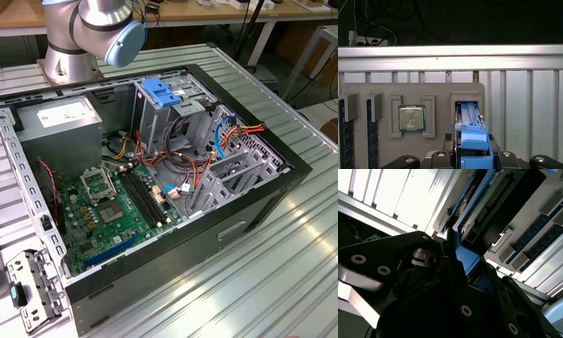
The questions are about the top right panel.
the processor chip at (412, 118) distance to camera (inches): 9.9
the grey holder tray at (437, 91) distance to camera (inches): 10.3
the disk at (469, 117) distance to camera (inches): 6.8
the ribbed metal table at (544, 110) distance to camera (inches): 10.8
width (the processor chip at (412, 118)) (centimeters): 3.6
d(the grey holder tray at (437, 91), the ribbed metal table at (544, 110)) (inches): 6.3
